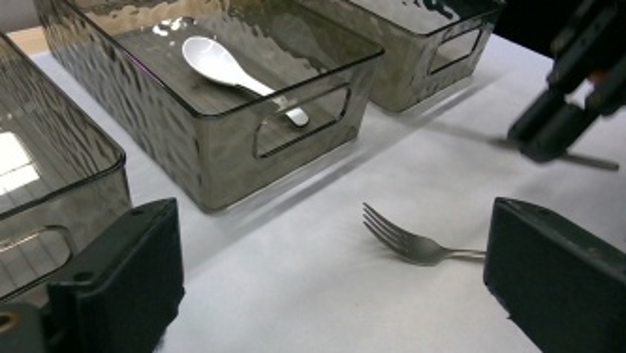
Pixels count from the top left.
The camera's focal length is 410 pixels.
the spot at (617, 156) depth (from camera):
375 millimetres
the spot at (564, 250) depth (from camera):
71 millimetres
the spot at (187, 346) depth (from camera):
194 millimetres
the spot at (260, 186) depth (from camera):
274 millimetres
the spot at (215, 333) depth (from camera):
201 millimetres
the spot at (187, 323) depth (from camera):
202 millimetres
